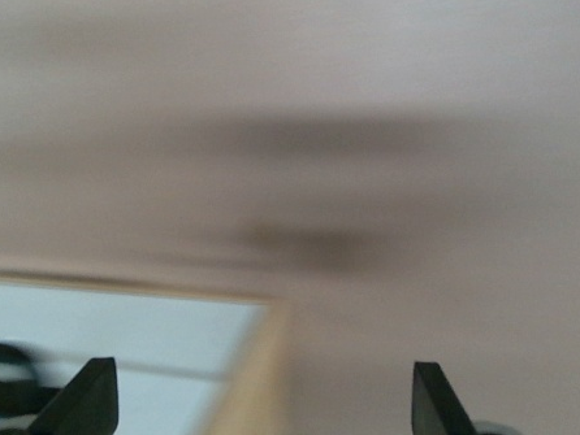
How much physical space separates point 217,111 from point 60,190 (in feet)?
0.50

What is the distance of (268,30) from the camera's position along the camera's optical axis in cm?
34.1

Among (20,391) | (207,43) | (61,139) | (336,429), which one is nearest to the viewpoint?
(20,391)

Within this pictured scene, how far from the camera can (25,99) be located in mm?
393

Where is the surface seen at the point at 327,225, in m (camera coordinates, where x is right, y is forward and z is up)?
(0.028, 0.375, -0.005)

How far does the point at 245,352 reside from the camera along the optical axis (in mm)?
327

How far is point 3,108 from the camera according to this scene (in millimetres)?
399

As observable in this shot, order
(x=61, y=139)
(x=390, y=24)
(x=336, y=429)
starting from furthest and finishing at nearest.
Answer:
1. (x=336, y=429)
2. (x=61, y=139)
3. (x=390, y=24)

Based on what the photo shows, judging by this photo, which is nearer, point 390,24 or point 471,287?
point 390,24

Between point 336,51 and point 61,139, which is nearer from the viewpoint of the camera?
point 336,51

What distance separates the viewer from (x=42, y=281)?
1.451ft

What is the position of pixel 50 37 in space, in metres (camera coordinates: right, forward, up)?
(-0.181, 0.373, 0.136)

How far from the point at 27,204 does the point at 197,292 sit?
0.527ft

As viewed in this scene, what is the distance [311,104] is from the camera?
1.150 feet

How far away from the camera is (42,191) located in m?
0.41

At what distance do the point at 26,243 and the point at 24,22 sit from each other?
0.18m

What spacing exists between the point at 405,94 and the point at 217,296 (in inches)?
8.16

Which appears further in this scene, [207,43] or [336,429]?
[336,429]

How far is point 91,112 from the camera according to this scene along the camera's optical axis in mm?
385

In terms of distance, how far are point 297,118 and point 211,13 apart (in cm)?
9.5

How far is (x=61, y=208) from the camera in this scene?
1.364ft

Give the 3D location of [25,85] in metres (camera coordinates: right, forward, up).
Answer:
(-0.206, 0.389, 0.104)

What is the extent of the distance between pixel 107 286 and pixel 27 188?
10.3cm
